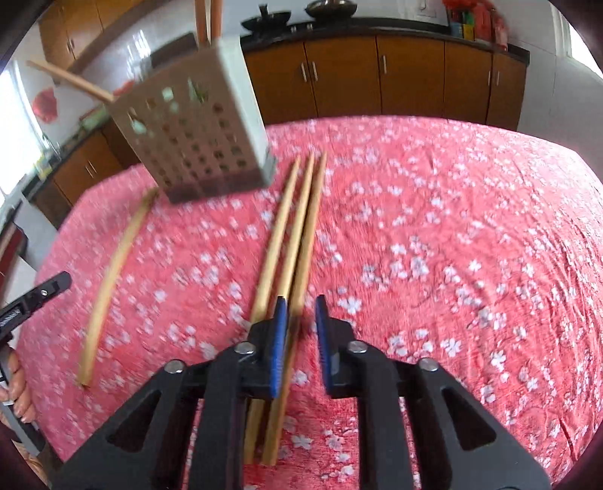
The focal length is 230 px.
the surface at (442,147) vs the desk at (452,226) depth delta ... 0.067 m
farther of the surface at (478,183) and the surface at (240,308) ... the surface at (478,183)
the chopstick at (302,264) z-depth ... 0.153 m
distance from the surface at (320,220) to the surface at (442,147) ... 0.181 m
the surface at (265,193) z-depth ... 0.212 m
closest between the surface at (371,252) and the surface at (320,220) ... the surface at (371,252)
